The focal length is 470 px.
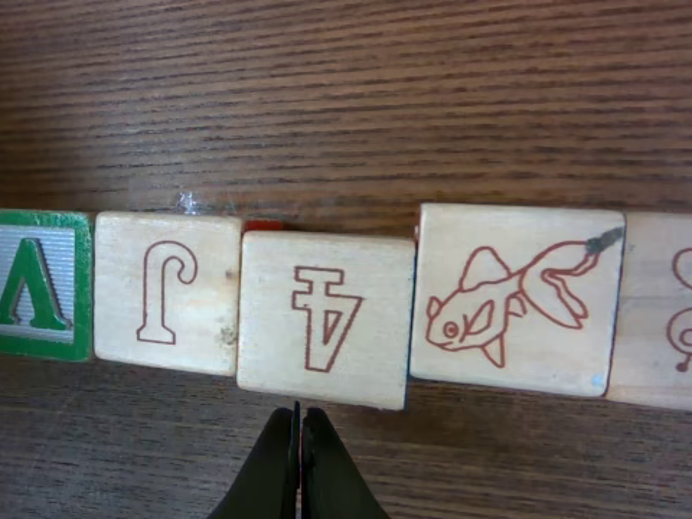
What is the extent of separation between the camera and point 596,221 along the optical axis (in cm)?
7.4

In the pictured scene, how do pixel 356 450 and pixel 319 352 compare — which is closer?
pixel 319 352

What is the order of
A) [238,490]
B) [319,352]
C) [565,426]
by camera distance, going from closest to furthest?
[238,490] < [319,352] < [565,426]

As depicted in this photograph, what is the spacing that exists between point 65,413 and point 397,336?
100 mm

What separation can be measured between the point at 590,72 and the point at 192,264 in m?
0.089

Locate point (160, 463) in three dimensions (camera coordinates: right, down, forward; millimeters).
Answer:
(-49, 54, 118)

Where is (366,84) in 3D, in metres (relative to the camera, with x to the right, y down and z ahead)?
(0.005, -0.040, 0.107)

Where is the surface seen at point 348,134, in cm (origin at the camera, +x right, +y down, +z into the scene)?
(0.0, -2.9, 10.8)

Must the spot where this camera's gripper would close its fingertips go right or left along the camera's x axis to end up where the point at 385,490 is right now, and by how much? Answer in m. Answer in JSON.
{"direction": "right", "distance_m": 0.019}

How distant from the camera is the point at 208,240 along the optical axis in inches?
3.23

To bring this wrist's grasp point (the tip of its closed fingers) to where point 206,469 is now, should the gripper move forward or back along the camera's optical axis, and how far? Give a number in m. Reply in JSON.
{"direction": "forward", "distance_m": 0.022}

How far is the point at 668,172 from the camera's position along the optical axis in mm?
100

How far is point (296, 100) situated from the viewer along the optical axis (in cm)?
10.8

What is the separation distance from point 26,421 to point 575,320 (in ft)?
0.456

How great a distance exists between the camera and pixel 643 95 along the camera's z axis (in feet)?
0.328

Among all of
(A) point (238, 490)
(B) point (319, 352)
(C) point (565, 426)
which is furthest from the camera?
(C) point (565, 426)

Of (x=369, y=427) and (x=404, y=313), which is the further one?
(x=369, y=427)

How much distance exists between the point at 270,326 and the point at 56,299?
0.145 feet

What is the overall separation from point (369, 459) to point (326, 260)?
58mm

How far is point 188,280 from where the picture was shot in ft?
0.272

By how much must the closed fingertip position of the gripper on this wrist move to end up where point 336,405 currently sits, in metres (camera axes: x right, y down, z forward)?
(0.007, 0.000, 0.017)

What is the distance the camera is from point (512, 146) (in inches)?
4.07

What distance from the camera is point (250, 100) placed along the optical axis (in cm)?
11.0

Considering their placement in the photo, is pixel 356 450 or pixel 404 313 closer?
pixel 404 313

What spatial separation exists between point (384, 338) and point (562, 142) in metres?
0.059

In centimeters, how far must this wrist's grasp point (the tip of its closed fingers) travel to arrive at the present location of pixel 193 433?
3.8

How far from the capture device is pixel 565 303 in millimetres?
75
